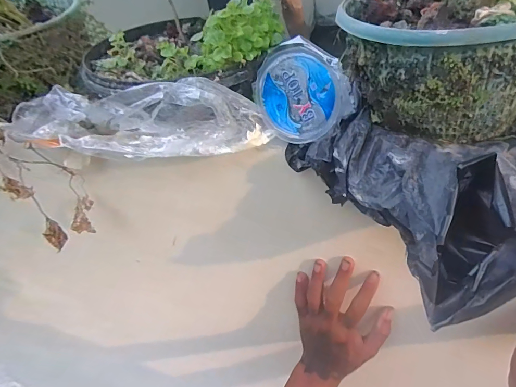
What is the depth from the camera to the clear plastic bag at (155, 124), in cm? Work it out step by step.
Edges: (5, 132), (264, 119)
Actual size parallel to the image plane ≈ 21.2 cm
Size in pixels = √((264 − 5)² + (132 − 119)²) = 259 px
Focal length ≈ 350 px
Distance = focal length × actual size ÷ size in pixels = 350 × 21.2 ÷ 259 = 28.6 cm
